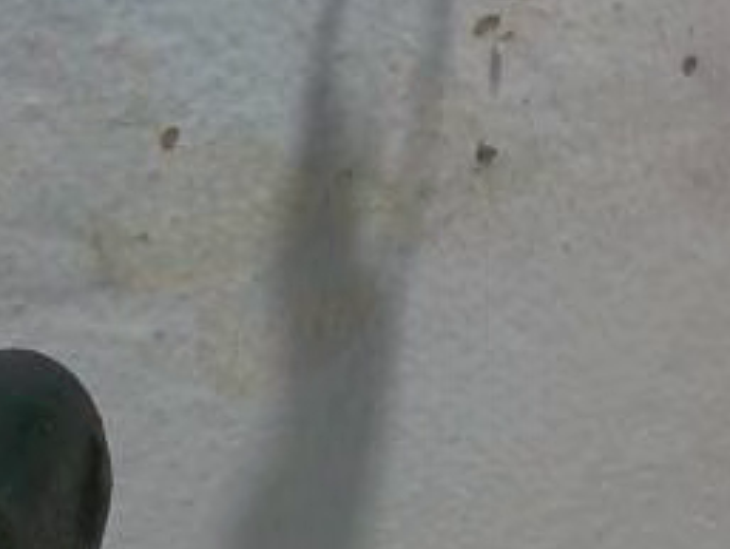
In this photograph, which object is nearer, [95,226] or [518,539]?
[95,226]

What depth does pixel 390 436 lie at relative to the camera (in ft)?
0.827

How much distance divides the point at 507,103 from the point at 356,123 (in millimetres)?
33

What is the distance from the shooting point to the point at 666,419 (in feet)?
0.930

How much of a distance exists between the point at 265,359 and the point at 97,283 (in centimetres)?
3.8

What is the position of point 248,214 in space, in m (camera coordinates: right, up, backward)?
(-0.022, 0.011, -0.222)

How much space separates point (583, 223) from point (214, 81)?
0.292 ft

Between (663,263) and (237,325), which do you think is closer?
(237,325)

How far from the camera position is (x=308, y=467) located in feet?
0.807

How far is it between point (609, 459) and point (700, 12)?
105 millimetres

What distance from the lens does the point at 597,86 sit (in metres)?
0.245

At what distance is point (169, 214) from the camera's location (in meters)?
0.215

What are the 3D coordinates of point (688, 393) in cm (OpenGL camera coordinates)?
(8.0, -2.9, -28.3)

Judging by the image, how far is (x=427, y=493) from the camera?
0.261 metres

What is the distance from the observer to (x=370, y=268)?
0.237 metres

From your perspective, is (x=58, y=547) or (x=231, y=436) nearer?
(x=58, y=547)

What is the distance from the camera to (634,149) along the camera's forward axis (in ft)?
0.831

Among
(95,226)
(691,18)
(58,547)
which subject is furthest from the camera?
(691,18)

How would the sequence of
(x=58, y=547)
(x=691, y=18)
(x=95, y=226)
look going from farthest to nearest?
(x=691, y=18)
(x=95, y=226)
(x=58, y=547)

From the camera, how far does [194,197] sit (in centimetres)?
21.6

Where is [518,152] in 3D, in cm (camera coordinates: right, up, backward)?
(3.1, 2.5, -24.2)

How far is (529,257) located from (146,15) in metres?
0.096

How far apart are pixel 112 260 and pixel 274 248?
1.23 inches
